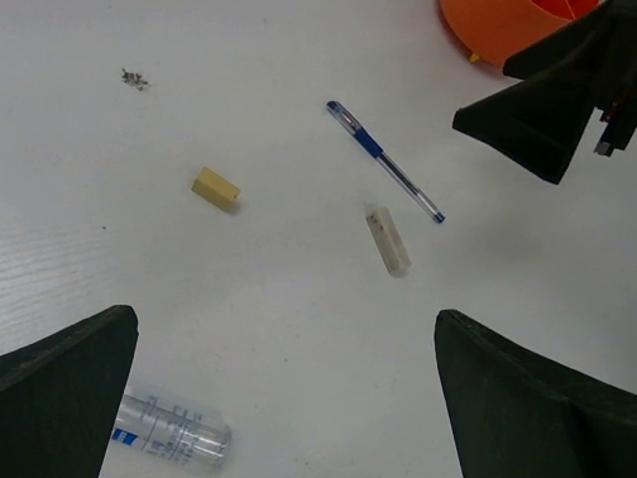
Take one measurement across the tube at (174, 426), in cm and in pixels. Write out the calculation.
Physical span: about 4.0 cm
Edge pixels: (163, 458), (184, 401)
Span in pixels = sqrt((184 - 163)^2 + (458 - 401)^2) = 61 px
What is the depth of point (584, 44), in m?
0.247
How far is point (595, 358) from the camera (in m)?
0.483
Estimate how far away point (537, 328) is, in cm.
46.5
